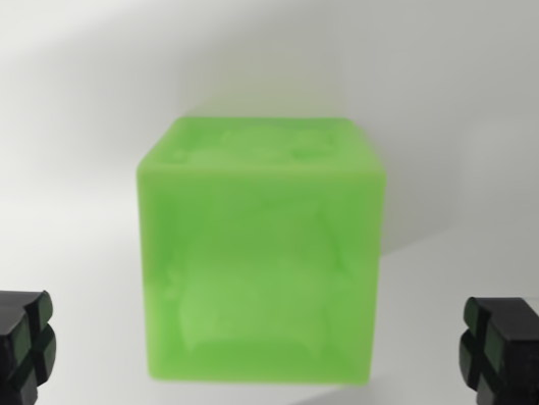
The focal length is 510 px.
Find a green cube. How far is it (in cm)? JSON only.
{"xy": [259, 208], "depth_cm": 11.8}
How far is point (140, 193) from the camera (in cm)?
11.7
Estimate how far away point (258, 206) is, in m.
0.117
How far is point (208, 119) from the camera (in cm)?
15.9
